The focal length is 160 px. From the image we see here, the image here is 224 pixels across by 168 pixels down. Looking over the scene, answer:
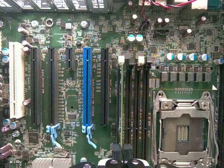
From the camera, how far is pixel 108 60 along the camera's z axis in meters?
0.190

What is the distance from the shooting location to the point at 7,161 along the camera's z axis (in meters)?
0.196

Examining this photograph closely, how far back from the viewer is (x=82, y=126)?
188 mm

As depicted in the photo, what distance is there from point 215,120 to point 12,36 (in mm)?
270

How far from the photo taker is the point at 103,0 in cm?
16.5

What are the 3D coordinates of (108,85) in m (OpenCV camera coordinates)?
(-0.004, 0.001, 0.193)

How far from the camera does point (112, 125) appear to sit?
19.7 cm

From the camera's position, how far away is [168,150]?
0.194m

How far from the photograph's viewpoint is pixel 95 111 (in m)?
0.197

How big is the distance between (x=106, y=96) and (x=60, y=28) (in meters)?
0.099

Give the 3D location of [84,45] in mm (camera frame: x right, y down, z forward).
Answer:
(-33, -46, 196)

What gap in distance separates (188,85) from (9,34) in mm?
225

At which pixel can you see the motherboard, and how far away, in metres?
(74, 99), 0.197 metres

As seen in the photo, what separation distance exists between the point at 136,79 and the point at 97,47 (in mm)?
61

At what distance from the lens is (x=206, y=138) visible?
7.70 inches
